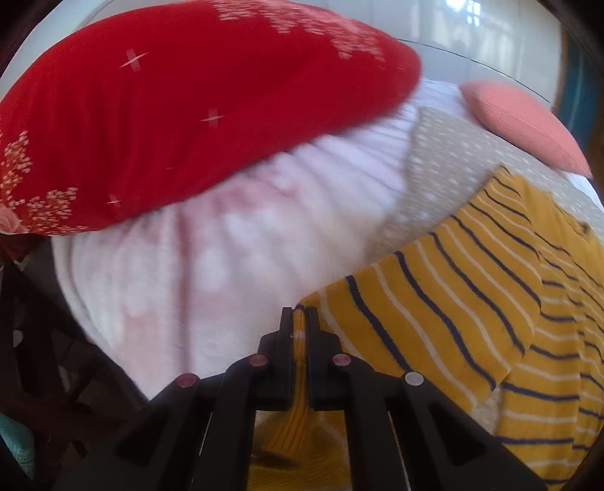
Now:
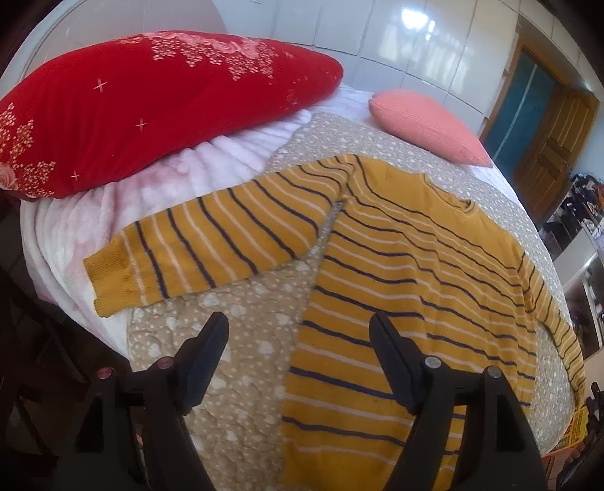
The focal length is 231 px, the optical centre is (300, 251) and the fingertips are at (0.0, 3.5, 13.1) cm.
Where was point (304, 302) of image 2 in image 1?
[496, 410]
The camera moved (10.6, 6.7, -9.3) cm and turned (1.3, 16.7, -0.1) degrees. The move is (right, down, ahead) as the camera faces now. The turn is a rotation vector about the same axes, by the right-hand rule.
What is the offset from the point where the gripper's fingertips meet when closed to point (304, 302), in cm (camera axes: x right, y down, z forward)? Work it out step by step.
Match in image 1: (496, 410)
Lens distortion: too large to triangulate
Depth by eye: about 21.7 cm
Right of the camera = (x - centre x) * depth / focal length = (304 - 300) * 21.7 / 231 = 0.4 cm
Down from the camera = (y - centre y) * depth / focal length = (302 - 251) * 21.7 / 231 = 4.8 cm
Offset = (right, down, depth) - fingertips = (0.4, 4.8, 21.7) - (0.0, 3.5, 13.1) = (0.4, 1.3, 8.6) cm
Between the fingers? no
